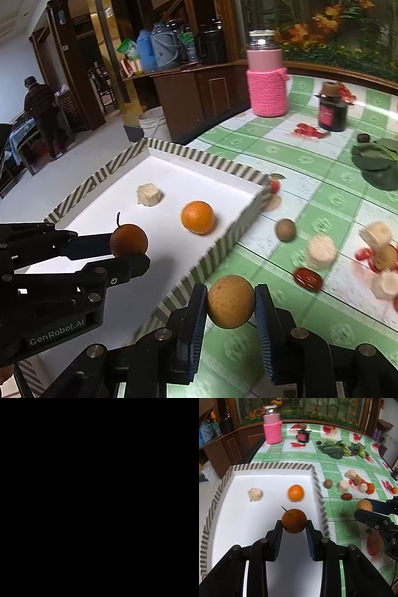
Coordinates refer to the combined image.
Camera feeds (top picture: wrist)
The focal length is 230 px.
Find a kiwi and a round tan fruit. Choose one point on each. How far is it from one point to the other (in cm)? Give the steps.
Kiwi: at (285, 229), depth: about 21.6 cm
Round tan fruit: at (231, 302), depth: about 10.2 cm
Offset across the image: about 6.3 cm
Depth offset = 21.6 - 10.2 = 11.4 cm
Distance = sqrt(offset across the image^2 + depth offset^2) = sqrt(6.3^2 + 11.4^2) = 13.0 cm
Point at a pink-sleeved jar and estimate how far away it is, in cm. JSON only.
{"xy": [266, 83], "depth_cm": 36.4}
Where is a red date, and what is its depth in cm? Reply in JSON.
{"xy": [307, 279], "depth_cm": 18.2}
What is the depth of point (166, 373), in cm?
6.3
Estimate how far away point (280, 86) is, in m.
0.372
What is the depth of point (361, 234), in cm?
21.3
